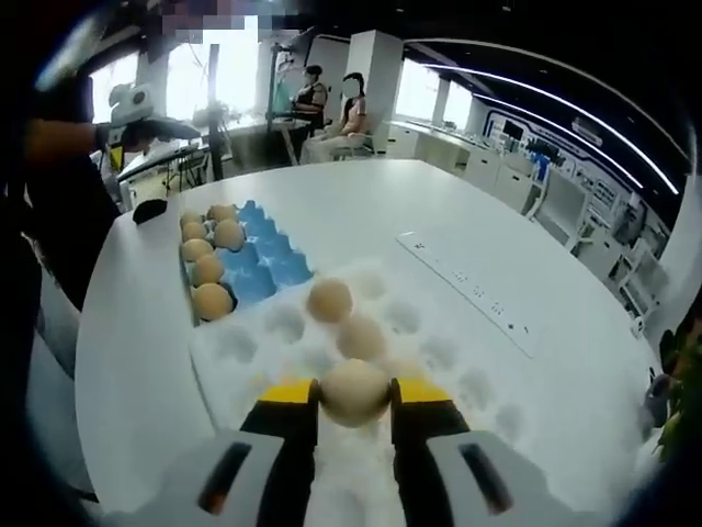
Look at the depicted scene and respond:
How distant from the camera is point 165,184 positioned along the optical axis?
7.116 ft

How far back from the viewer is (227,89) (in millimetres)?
2466

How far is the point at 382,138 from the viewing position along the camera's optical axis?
329.9cm

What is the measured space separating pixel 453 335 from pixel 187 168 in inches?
87.61

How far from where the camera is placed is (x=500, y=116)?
4586 millimetres

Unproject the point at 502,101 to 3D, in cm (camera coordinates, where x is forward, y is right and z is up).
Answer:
(421.2, 426.6, 479.9)

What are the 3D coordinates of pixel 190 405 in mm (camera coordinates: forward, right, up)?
(145, -150, -125)

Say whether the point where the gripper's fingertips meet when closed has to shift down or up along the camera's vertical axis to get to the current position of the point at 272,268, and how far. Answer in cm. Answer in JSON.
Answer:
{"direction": "up", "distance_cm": 5.7}

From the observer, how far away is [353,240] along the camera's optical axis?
367 mm

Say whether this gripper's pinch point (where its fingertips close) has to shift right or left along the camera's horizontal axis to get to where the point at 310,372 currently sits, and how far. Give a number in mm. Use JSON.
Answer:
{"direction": "left", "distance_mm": 45}

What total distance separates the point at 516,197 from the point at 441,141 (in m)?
1.538

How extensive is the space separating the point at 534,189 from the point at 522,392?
92.57 inches

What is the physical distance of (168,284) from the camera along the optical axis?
0.243 metres

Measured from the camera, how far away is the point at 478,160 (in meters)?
2.036

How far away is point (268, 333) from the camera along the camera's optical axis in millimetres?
190

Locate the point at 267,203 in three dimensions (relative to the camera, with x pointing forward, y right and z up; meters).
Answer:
(0.435, -0.176, 0.135)

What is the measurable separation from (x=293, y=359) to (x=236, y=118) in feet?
10.162

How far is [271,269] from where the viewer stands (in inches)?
9.83

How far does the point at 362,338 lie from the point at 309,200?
357 millimetres

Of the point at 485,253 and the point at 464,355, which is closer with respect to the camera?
the point at 464,355

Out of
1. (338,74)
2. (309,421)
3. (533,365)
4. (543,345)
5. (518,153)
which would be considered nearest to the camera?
(309,421)

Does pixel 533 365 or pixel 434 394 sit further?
pixel 533 365

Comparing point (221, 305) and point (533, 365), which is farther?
point (533, 365)

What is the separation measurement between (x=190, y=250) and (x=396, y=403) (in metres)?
0.273

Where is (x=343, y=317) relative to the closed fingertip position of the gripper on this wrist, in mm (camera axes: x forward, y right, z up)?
(75, -20, 13)

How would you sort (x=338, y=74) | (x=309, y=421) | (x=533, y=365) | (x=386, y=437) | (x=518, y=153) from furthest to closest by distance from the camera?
1. (x=518, y=153)
2. (x=338, y=74)
3. (x=533, y=365)
4. (x=386, y=437)
5. (x=309, y=421)

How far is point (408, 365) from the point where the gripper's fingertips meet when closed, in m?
0.065
